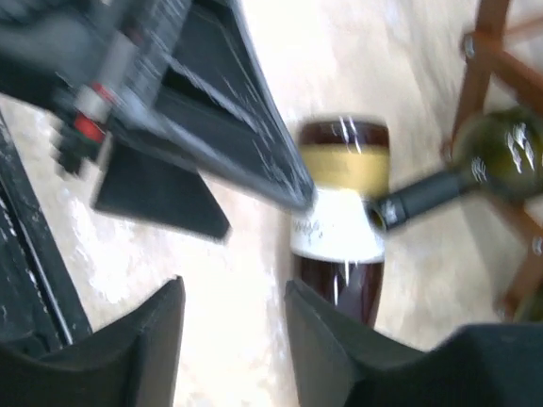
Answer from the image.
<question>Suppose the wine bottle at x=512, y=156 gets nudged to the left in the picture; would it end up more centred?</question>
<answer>yes</answer>
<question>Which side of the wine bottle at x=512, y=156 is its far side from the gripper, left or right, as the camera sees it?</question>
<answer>right</answer>
